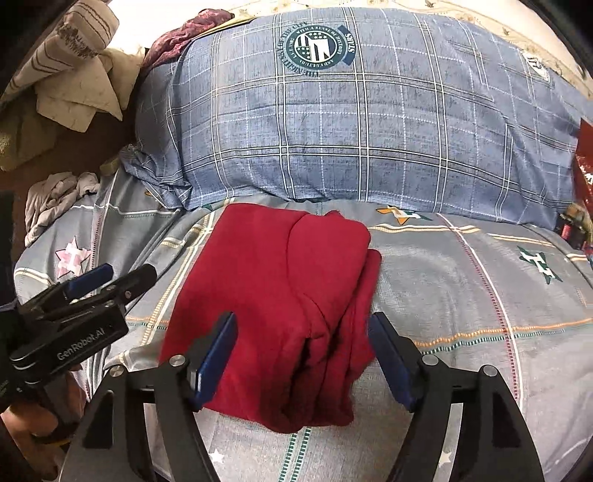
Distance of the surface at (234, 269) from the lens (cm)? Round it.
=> 22
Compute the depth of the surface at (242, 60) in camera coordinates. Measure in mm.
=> 351
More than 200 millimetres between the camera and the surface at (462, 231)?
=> yep
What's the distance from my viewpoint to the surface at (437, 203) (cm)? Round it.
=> 38
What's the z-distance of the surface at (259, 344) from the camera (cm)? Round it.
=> 16
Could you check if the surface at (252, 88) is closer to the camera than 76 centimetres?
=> yep
